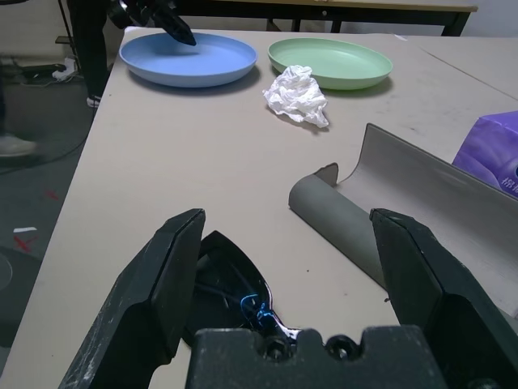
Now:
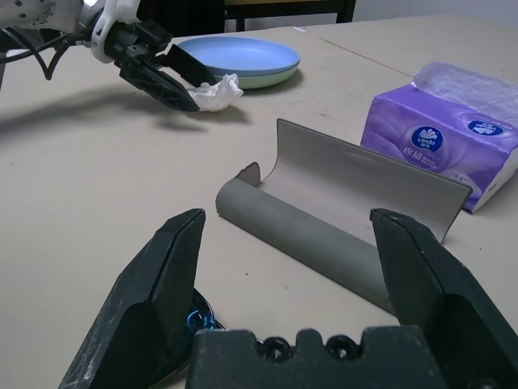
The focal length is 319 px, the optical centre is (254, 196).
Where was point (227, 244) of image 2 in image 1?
[293, 237]
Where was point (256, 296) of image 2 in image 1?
[313, 294]
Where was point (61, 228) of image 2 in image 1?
[146, 190]
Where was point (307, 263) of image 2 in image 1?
[372, 275]
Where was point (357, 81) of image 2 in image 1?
[457, 99]
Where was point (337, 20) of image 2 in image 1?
[443, 33]
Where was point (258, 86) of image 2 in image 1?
[349, 89]
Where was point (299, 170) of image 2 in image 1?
[378, 180]
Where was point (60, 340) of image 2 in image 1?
hidden
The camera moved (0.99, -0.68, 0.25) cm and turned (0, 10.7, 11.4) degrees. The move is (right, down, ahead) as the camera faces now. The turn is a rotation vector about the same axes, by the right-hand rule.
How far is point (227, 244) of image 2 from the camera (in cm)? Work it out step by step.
Match in image 1: (293, 237)
Lens distortion: small
With the camera's turn undone = (293, 237) rotated by (0, -10.7, -11.4) degrees = (241, 234)
Disparity in x = 241 - 227 = 14 px
Pixels from centre = 241 - 254 = -13 px
Depth = (focal length * move right - pixels from centre * move ahead) / disparity = (319 * 0.99 - (-13) * 0.25) / 14 = (315.81 - (-3.25)) / 14 = 319.06 / 14 = 22.8 cm
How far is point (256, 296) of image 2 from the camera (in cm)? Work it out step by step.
Match in image 1: (313, 294)
Lens distortion: small
With the camera's turn undone = (313, 294) rotated by (0, -10.7, -11.4) degrees = (271, 284)
Disparity in x = 271 - 256 = 15 px
Pixels from centre = 271 - 254 = 17 px
Depth = (focal length * move right - pixels from centre * move ahead) / disparity = (319 * 0.99 - 17 * 0.25) / 15 = (315.81 - 4.25) / 15 = 311.56 / 15 = 20.8 cm
